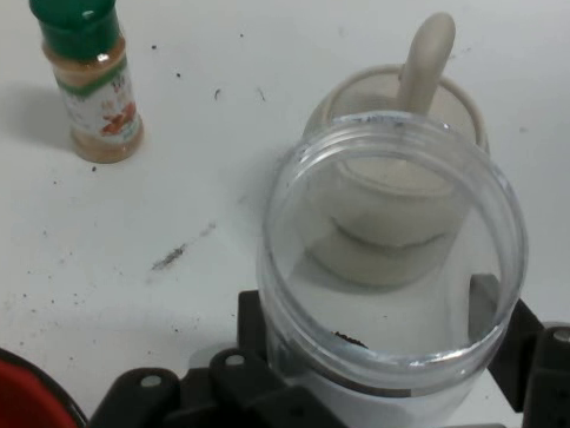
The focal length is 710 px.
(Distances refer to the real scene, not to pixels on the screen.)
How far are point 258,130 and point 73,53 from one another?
119 millimetres

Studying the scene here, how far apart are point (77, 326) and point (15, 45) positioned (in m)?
0.186

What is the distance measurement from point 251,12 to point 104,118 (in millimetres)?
140

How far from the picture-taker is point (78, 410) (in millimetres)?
252

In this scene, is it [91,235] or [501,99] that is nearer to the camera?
[91,235]

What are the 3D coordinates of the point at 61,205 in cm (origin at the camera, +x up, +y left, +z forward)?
(0.4, 11.5, 36.5)

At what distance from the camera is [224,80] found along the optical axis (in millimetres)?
415

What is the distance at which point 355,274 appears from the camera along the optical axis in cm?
33.3

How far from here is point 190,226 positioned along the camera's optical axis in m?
0.364

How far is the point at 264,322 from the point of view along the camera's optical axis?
0.171 metres

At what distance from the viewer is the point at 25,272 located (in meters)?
0.344

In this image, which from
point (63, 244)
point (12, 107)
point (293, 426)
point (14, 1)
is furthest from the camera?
point (14, 1)

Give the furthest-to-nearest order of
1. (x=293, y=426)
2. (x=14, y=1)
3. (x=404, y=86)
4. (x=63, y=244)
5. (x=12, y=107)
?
(x=14, y=1) → (x=12, y=107) → (x=63, y=244) → (x=404, y=86) → (x=293, y=426)

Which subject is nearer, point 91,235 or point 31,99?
point 91,235

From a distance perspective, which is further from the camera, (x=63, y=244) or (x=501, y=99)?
(x=501, y=99)

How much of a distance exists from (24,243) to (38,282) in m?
0.024

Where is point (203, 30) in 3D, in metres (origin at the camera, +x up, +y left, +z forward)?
(0.111, 0.050, 0.435)

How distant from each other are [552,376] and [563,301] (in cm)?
24.4

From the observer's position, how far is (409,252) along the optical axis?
1.011 feet

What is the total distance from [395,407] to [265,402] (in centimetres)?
5.8

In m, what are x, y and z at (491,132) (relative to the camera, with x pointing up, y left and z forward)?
(0.045, -0.115, 0.407)

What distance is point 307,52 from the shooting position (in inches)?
16.95

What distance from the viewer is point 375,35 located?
0.441 m
